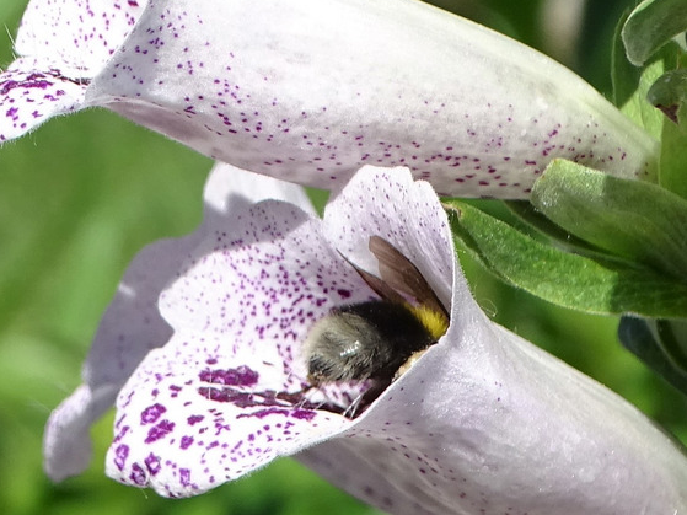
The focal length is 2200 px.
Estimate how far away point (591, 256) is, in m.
0.17
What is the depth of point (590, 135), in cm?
16.4
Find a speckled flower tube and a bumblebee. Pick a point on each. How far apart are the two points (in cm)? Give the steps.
Speckled flower tube: pixel (280, 58), depth ≈ 15.8 cm
Bumblebee: pixel (377, 326), depth ≈ 17.0 cm
Offset across the image ≈ 2.1 cm
Depth offset = 17.0 - 15.8 = 1.2 cm
Total distance = √(offset across the image² + depth offset²) = √(2.1² + 1.2²) = 2.4 cm
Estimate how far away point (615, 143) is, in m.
0.17
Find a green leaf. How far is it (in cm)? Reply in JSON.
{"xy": [575, 274], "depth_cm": 16.2}
